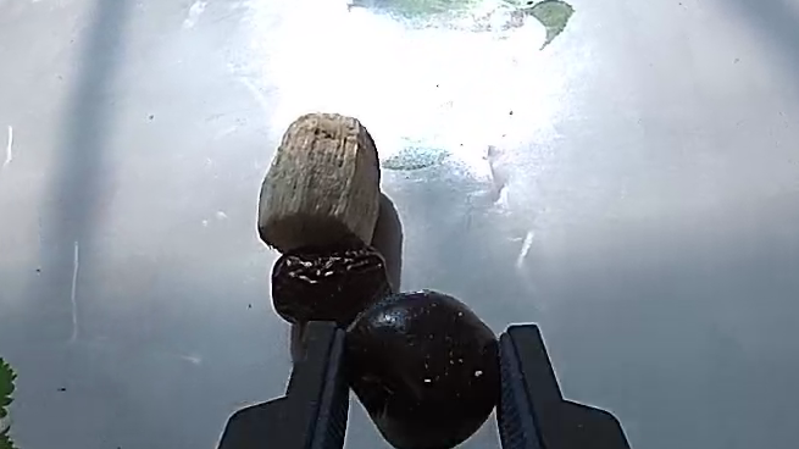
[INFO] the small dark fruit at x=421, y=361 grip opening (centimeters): 2.4
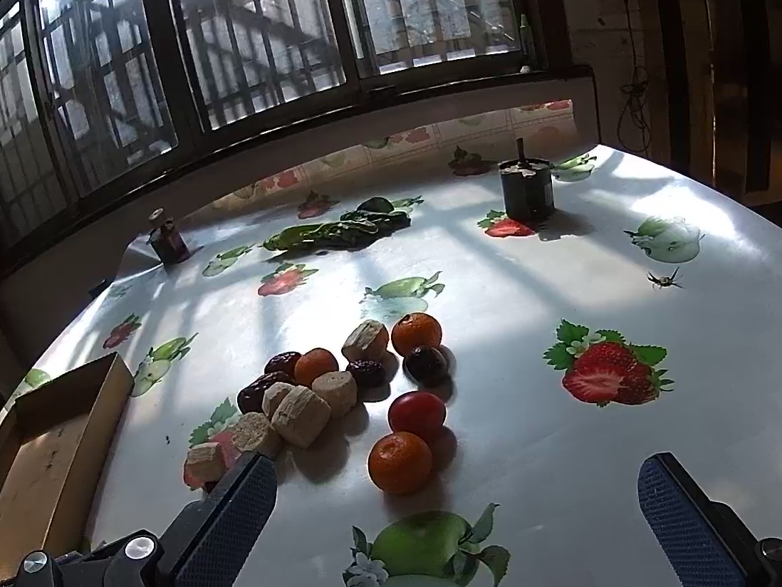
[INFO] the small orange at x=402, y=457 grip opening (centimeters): 3.3
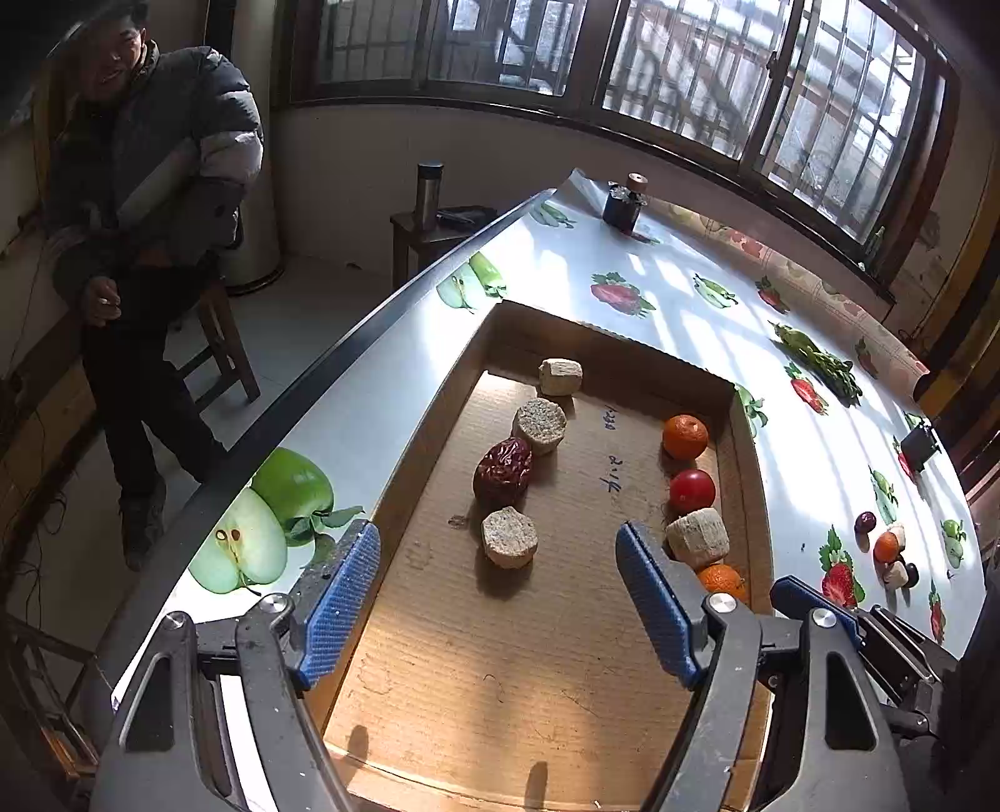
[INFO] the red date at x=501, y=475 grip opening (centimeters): 2.8
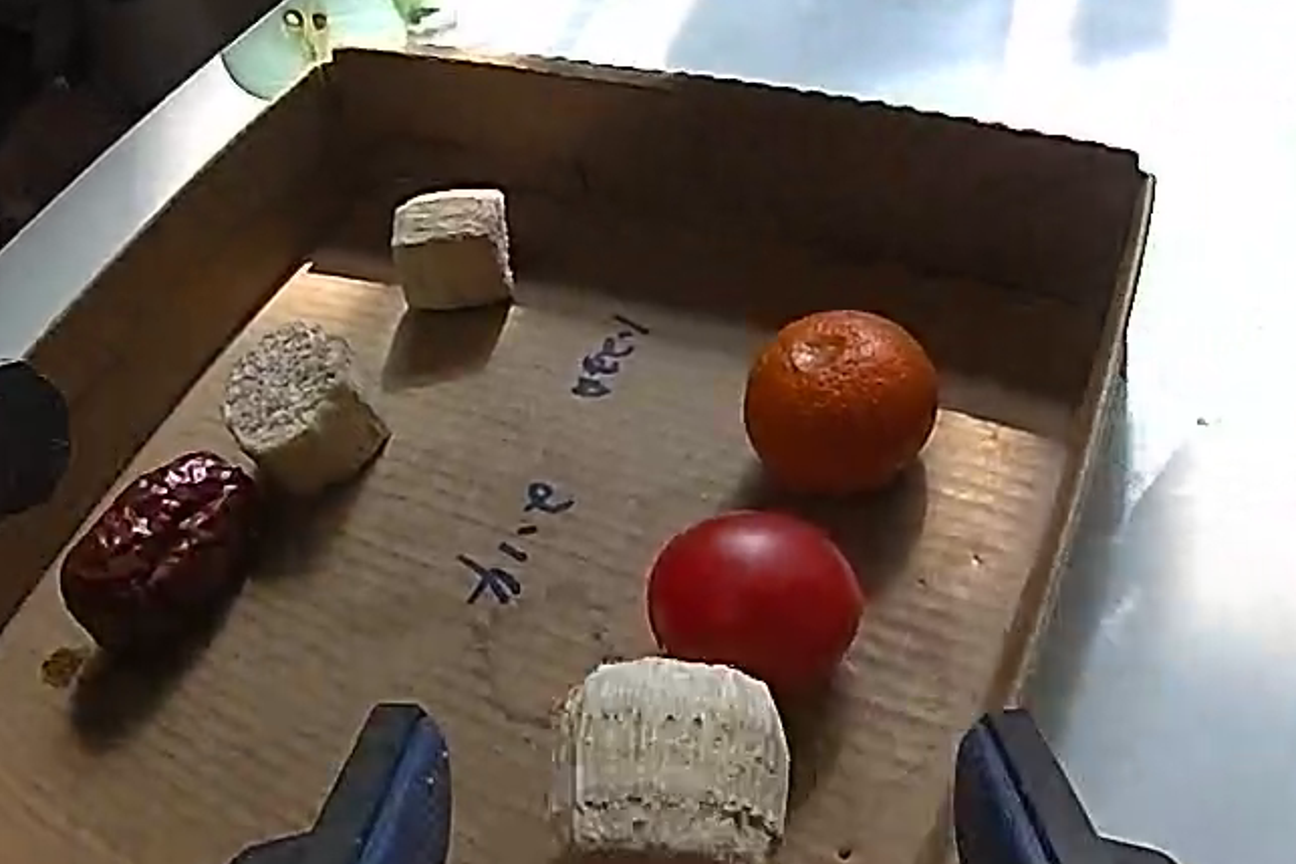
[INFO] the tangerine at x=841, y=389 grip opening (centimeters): 3.3
